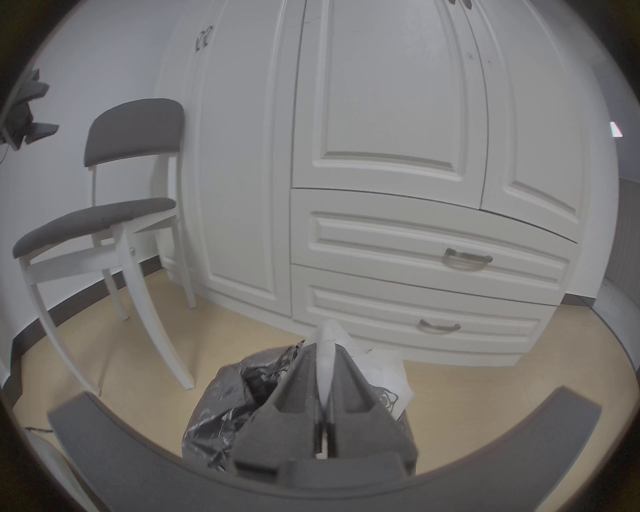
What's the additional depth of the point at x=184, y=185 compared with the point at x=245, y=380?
30.6 centimeters.
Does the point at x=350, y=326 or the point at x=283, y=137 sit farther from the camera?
The point at x=350, y=326.
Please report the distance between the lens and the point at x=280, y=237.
42.0 centimeters.
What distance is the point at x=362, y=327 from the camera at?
43.2 centimeters.
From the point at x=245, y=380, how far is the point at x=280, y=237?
31.7 centimeters.
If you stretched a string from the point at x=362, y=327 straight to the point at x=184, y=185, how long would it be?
72.8 centimeters.
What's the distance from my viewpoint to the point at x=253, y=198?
40.8 centimeters.
